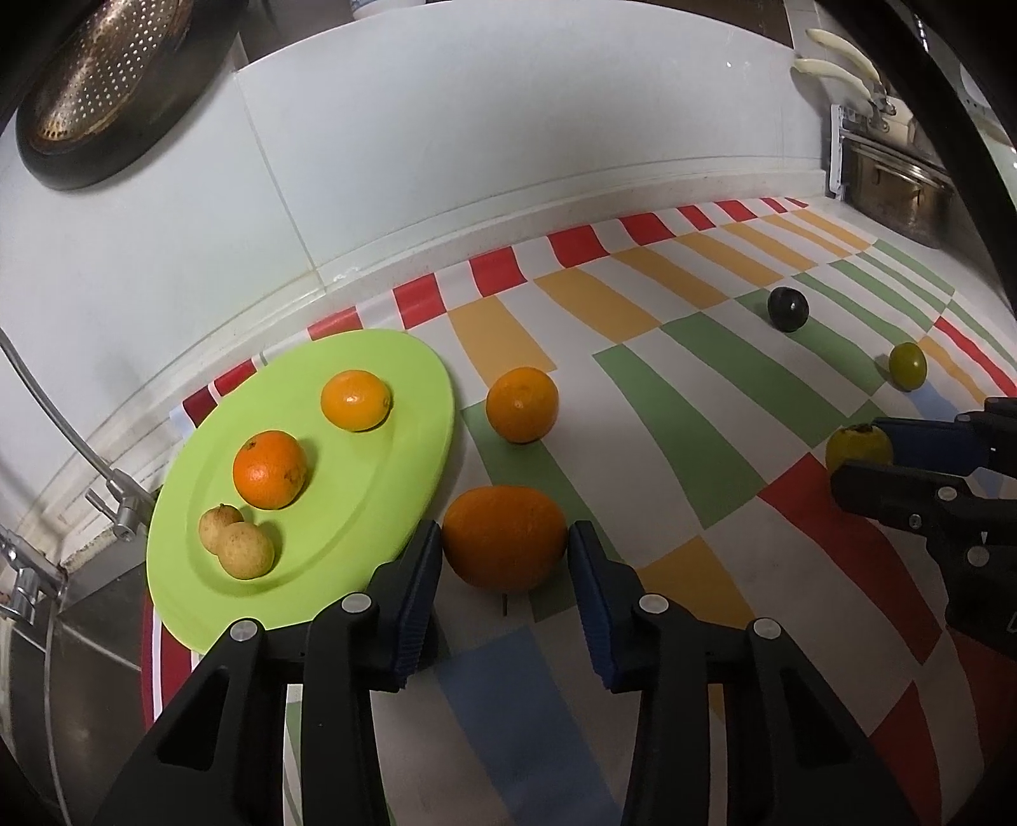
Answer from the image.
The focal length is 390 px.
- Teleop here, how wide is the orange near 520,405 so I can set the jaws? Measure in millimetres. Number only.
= 33
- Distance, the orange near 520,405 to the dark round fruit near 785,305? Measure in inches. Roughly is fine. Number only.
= 7
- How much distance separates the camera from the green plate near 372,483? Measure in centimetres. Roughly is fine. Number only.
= 17
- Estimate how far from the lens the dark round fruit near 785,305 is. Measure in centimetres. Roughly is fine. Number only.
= 18
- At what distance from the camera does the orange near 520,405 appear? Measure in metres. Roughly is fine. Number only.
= 0.16
